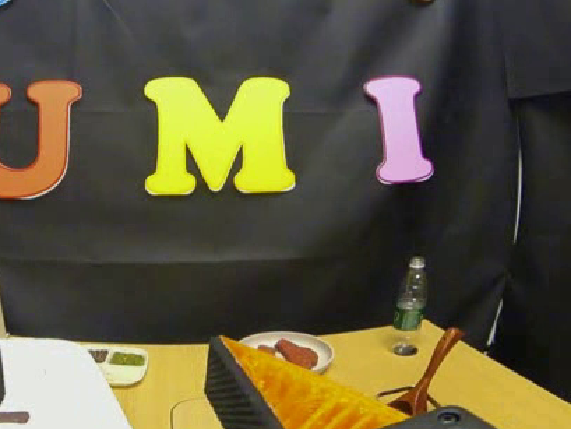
Q: farther from camera: point column 439, row 102 than point column 226, row 102?
A: Yes
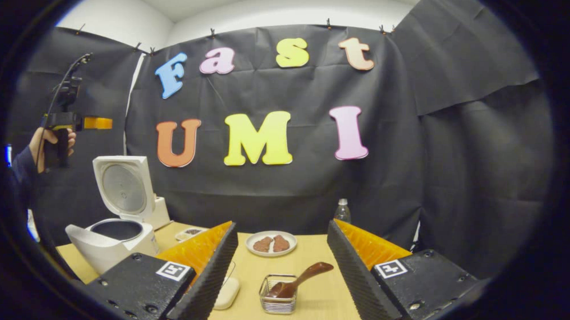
Q: farther from camera: the wooden spoon @ column 301, row 281 than the plate @ column 271, row 243?
A: No
